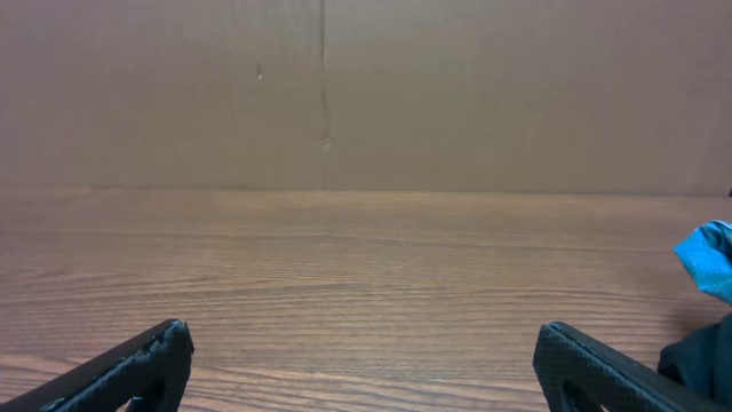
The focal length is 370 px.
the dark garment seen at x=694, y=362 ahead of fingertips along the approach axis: 4.2 inches.
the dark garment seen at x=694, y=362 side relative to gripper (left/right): Right.
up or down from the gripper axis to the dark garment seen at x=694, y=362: Down.
